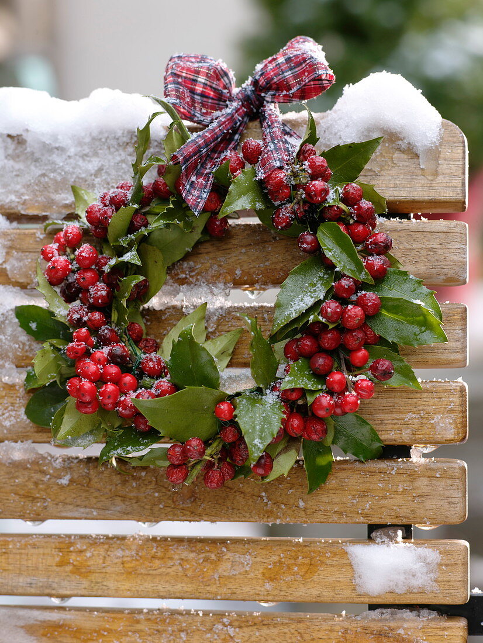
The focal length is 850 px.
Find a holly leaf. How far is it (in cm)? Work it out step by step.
Position in the image: (184, 412)
Edges: (143, 415), (226, 398)
Span in the image = sqrt((226 - 143)**2 + (415 - 398)**2) = 85 px
True span ~ 4.8 cm
Distance = focal length * true span / span in the image = 850 * 4.8 / 85 = 48.0 cm
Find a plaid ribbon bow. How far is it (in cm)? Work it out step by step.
Position in the image: (238, 107)
Edges: (172, 156), (321, 49)
Span in the image = sqrt((321 - 172)**2 + (156 - 49)**2) = 183 px
True span ~ 11.2 cm
Distance = focal length * true span / span in the image = 850 * 11.2 / 183 = 52.0 cm
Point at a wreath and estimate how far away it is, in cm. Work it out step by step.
Position in the image: (308, 313)
Edges: (154, 464), (321, 49)
Span in the image = sqrt((321 - 154)**2 + (464 - 49)**2) = 447 px
True span ~ 26.4 cm
Distance = focal length * true span / span in the image = 850 * 26.4 / 447 = 50.2 cm
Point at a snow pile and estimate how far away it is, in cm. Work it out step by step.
Position in the image: (382, 115)
Edges: (322, 115), (440, 119)
Span in the image = sqrt((440 - 322)**2 + (119 - 115)**2) = 118 px
True span ~ 7.3 cm
Distance = focal length * true span / span in the image = 850 * 7.3 / 118 = 52.6 cm
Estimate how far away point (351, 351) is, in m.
0.48
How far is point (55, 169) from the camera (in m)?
0.56
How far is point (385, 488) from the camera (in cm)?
52.1
